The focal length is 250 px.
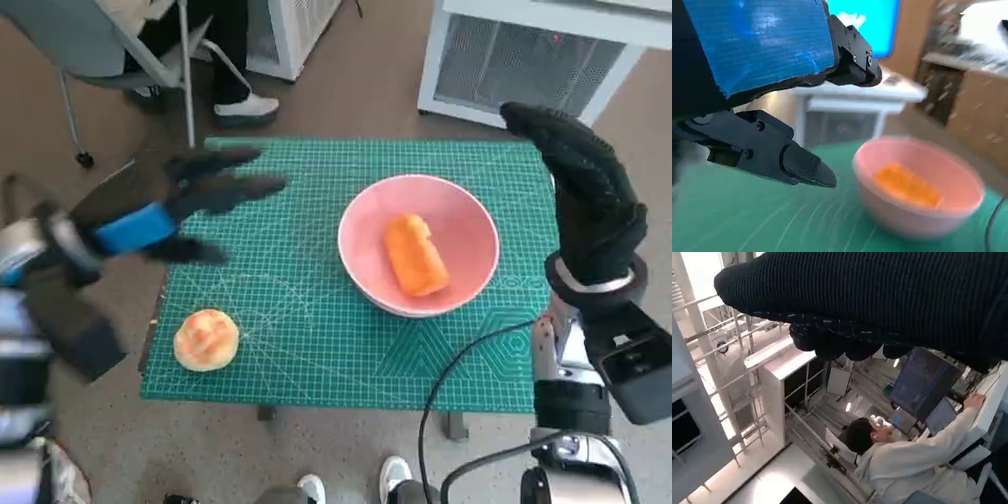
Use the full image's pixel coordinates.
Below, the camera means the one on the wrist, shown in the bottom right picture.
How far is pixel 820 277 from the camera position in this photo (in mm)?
67

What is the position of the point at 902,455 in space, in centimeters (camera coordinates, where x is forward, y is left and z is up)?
(111.2, -27.9, -35.1)

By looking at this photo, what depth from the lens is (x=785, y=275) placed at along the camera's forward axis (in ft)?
0.23

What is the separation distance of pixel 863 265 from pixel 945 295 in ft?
0.07

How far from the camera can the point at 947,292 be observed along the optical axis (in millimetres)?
55

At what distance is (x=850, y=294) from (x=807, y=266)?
0.01 m

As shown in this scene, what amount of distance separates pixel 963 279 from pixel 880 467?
1.21 metres

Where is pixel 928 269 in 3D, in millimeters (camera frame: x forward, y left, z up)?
(56, -20, 24)

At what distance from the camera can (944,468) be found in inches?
46.54

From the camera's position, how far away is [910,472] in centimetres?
110.9

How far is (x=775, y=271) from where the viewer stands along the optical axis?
0.237 ft

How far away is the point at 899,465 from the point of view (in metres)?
1.12

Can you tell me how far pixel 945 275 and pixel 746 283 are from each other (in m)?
0.06

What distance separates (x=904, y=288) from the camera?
2.34 inches
